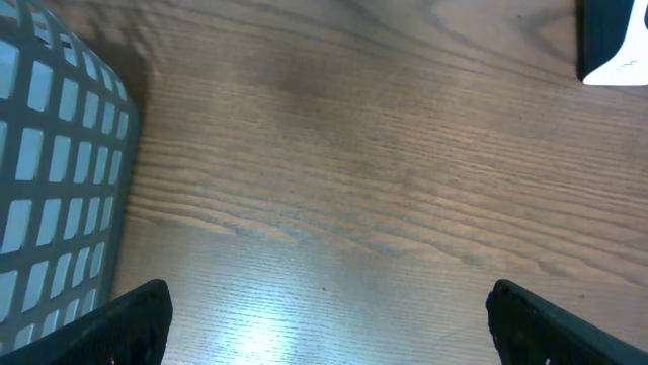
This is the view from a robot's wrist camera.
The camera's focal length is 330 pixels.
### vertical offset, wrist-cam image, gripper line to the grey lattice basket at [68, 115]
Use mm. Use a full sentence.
In the gripper's frame, the grey lattice basket sits relative to its pointing line, up or down, at 25 mm up.

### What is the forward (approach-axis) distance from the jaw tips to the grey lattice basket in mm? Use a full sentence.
The axial distance from the jaws to the grey lattice basket is 115 mm.

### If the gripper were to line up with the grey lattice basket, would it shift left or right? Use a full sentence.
In this image, the grey lattice basket sits on the gripper's left.

